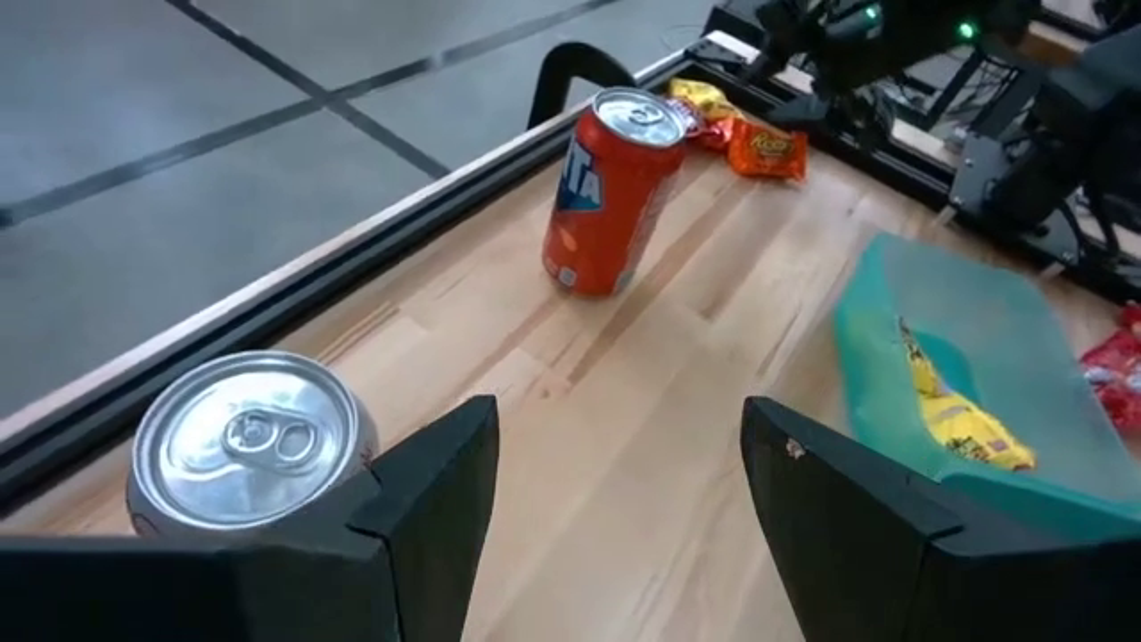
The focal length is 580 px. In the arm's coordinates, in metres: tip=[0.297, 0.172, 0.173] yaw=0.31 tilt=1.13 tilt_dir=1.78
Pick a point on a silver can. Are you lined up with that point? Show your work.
Silver can: pixel (241, 437)
Going straight down, the gripper lands: below the image
Gap right in the image: about -0.089 m
Gap up in the image: about 0.022 m
Image right, in the arm's axes = (cos(yaw), sin(yaw)) = (cos(0.31), sin(0.31)) = (0.952, 0.305)
Image up, in the arm's axes = (-sin(yaw), cos(yaw)) = (-0.305, 0.952)
Move = gap right * image right + gap up * image up = -0.089 * (0.952, 0.305) + 0.022 * (-0.305, 0.952) = (-0.091, -0.006) m
Target = tip + move = (0.297, 0.172) + (-0.091, -0.006) = (0.206, 0.166) m
Length of the move = sqrt((-0.091)^2 + (-0.006)^2) = 0.091 m
Lined up (within 0.02 m)? 0.091 >= 0.02, so no
